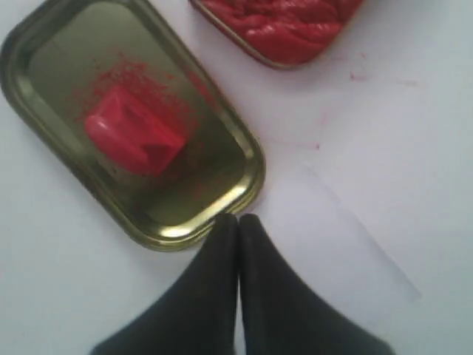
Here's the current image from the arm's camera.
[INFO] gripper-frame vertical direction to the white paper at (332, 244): down
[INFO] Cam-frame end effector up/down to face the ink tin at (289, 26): up
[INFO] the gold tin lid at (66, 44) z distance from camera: 18.8 cm
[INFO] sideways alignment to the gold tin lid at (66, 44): left: 8.5 cm
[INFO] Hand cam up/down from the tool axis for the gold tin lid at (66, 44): up
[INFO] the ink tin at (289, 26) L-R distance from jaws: right: 2.8 cm
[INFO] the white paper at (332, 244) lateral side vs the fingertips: right
